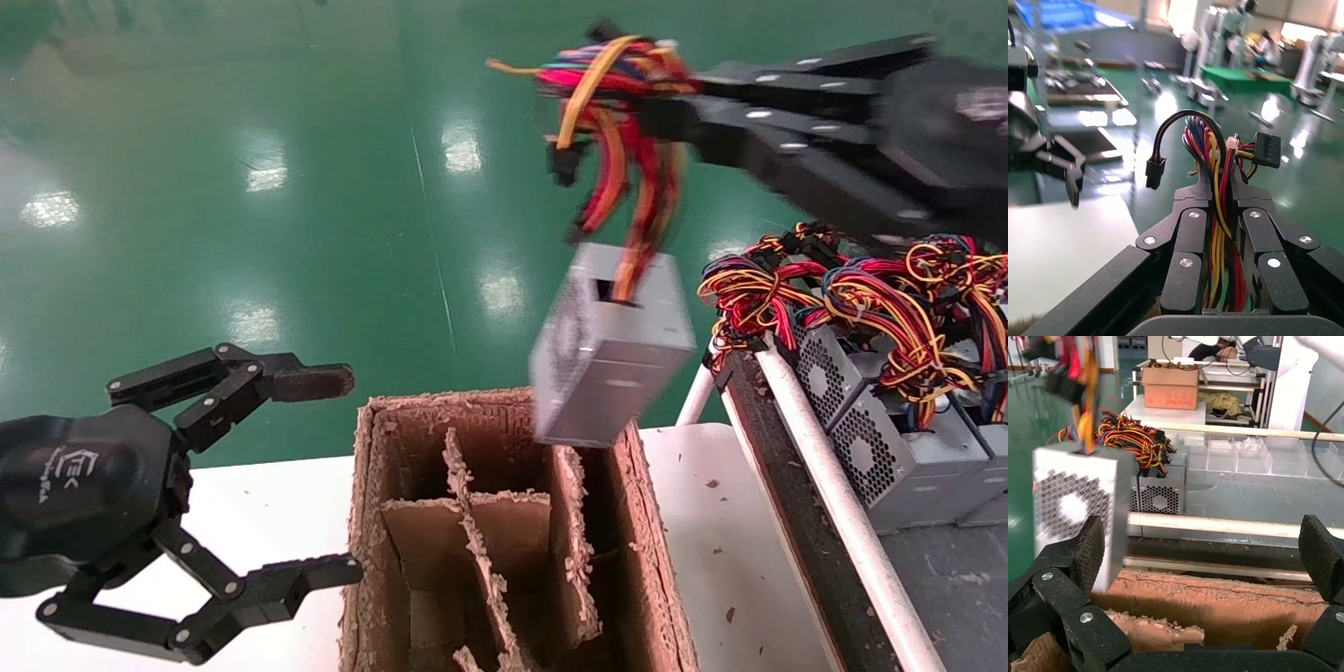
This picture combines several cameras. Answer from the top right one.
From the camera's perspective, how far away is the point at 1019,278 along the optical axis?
33.79 inches

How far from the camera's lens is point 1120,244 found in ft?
3.37

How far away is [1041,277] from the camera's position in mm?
868

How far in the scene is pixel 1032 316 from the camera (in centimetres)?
76.7
